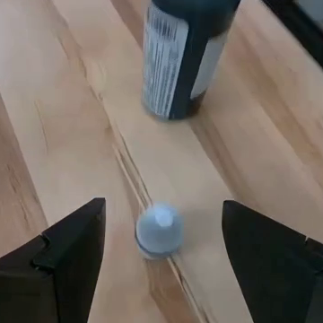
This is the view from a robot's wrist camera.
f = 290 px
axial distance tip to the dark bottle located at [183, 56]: 2.6 cm
